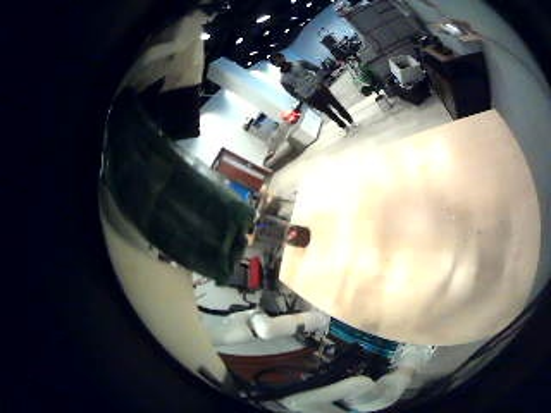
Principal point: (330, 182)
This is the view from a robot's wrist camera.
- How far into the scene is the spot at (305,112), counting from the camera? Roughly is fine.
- 10 ft
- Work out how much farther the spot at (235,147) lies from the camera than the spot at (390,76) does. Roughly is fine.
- 7 ft
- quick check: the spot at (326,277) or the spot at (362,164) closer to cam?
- the spot at (326,277)
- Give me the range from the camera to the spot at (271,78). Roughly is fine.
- 13 ft
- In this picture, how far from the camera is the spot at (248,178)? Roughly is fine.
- 12 ft
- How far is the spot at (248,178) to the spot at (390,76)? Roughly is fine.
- 15 ft
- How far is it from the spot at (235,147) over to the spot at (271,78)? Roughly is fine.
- 10 ft
